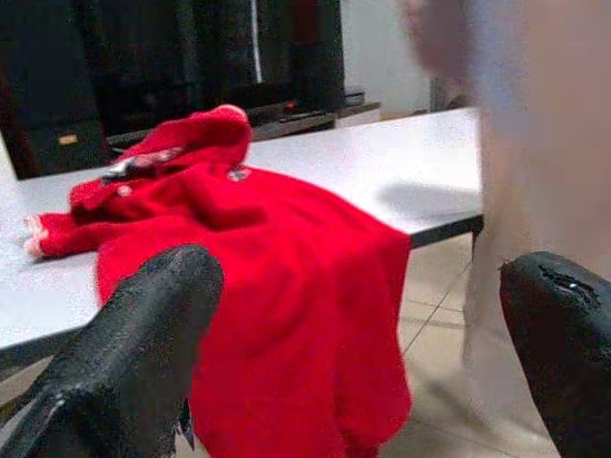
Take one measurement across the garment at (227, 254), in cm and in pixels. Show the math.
True span ≈ 39.2 cm
Edge pixels: (135, 146), (385, 439)
Span in pixels = √((385 − 135)² + (439 − 146)²) = 385 px
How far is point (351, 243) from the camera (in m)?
0.36
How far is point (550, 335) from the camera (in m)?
0.08
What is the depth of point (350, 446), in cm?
37.9
